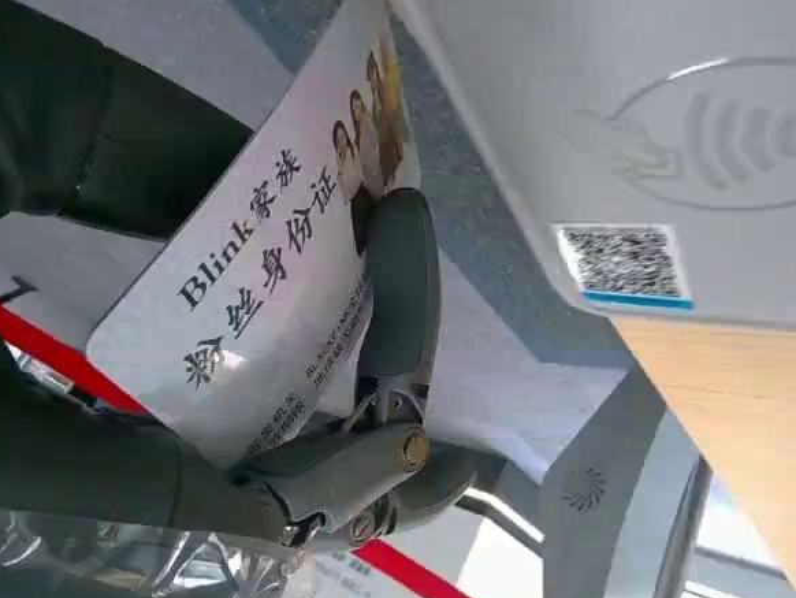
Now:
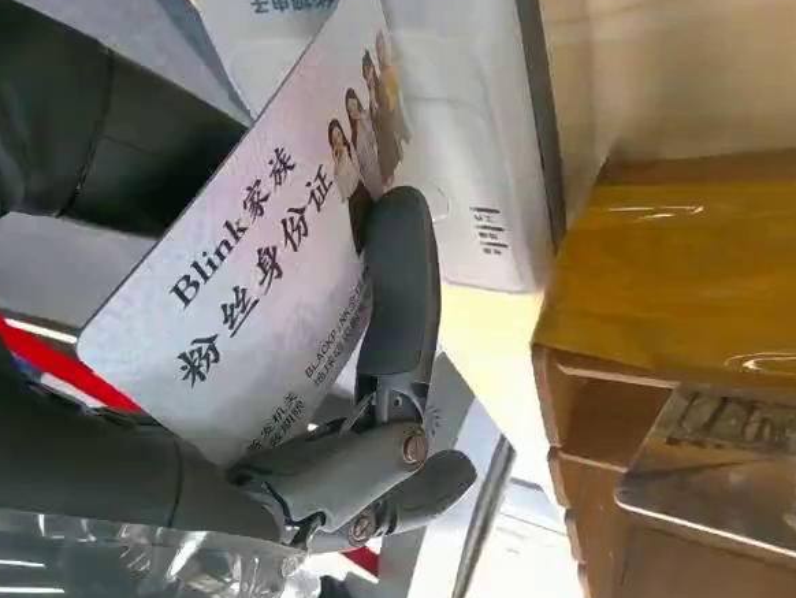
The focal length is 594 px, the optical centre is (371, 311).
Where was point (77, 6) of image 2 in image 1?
[211, 80]
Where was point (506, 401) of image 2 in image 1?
[785, 504]
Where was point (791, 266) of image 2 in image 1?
out of view
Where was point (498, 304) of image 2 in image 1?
out of view
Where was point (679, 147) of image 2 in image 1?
out of view
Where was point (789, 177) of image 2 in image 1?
out of view
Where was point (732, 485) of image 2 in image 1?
out of view
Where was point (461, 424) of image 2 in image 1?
[633, 491]
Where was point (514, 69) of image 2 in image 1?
out of view
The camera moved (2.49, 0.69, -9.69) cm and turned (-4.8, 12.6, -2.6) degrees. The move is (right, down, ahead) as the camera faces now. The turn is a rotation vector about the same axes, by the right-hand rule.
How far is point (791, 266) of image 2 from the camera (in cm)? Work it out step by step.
In image 1: out of view, so can't triangulate
Estimated depth ≈ 13.2 cm
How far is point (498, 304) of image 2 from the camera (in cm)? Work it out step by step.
In image 1: out of view, so can't triangulate
Estimated depth ≈ 27.9 cm
